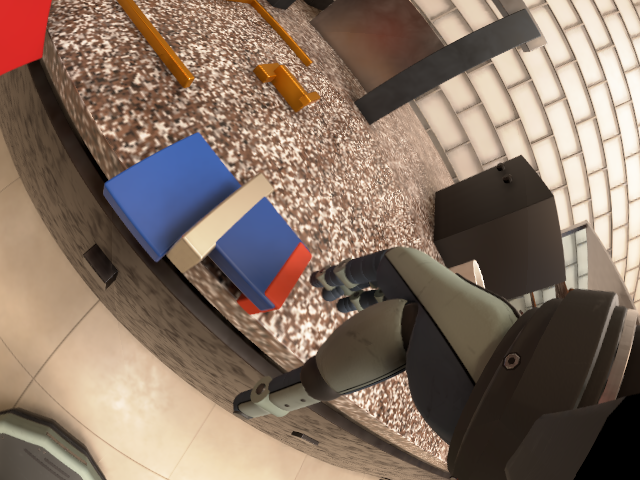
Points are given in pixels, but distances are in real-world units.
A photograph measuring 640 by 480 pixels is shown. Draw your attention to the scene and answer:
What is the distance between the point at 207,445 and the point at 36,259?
0.94 m

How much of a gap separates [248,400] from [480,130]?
1.42 m

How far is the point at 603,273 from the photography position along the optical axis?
693mm

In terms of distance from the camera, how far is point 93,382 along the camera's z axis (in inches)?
22.34

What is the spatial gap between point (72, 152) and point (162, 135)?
117 millimetres

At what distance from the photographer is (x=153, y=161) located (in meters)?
0.15

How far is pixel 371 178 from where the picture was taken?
424 millimetres

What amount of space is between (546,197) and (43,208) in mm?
1137

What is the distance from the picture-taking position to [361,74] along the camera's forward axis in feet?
1.90

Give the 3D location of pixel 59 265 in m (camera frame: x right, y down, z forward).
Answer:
(-0.906, 0.089, 0.601)

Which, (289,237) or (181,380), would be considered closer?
(289,237)

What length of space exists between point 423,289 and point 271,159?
0.22 m

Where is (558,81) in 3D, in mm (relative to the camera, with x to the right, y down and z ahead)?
(1132, -752, 727)

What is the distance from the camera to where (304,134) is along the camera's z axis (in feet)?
1.05

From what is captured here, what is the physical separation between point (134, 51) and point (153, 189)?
163mm

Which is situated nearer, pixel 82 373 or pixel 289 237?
pixel 289 237

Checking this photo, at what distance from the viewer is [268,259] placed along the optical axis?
16.0 cm

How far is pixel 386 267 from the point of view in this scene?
0.11 m

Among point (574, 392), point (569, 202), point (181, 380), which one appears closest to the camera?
point (574, 392)

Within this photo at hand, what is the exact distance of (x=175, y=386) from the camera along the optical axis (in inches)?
30.98

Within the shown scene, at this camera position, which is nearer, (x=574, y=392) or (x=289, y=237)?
(x=574, y=392)

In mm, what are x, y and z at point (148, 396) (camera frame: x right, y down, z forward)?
(-616, 562, 696)

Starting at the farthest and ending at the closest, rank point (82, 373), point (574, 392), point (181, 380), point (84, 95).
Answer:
point (181, 380), point (82, 373), point (84, 95), point (574, 392)
